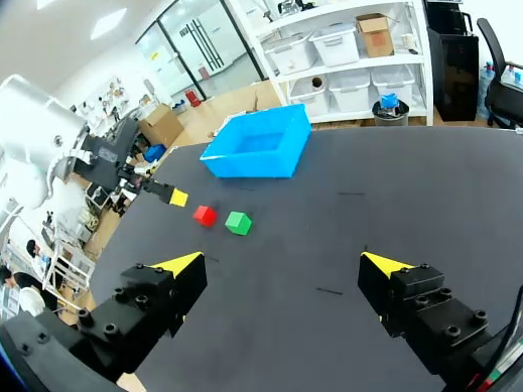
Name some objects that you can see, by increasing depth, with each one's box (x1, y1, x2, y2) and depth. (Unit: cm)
1. green cube: [225, 212, 252, 236]; 35.0 cm
2. red cube: [193, 206, 217, 227]; 40.0 cm
3. blue plastic bin: [200, 104, 311, 178]; 52.7 cm
4. cardboard box: [357, 14, 394, 57]; 94.6 cm
5. white storage shelf: [276, 51, 424, 83]; 102.6 cm
6. clear plastic storage box: [310, 23, 360, 67]; 108.4 cm
7. clear plastic storage box: [371, 64, 415, 107]; 124.1 cm
8. clear plastic storage box: [264, 33, 317, 75]; 124.2 cm
9. trash can: [372, 100, 409, 126]; 124.3 cm
10. clear plastic storage box: [329, 70, 371, 112]; 135.7 cm
11. clear plastic storage box: [289, 77, 330, 118]; 152.2 cm
12. cardboard box: [138, 104, 183, 148]; 289.9 cm
13. blue plastic bin: [144, 144, 166, 162]; 292.5 cm

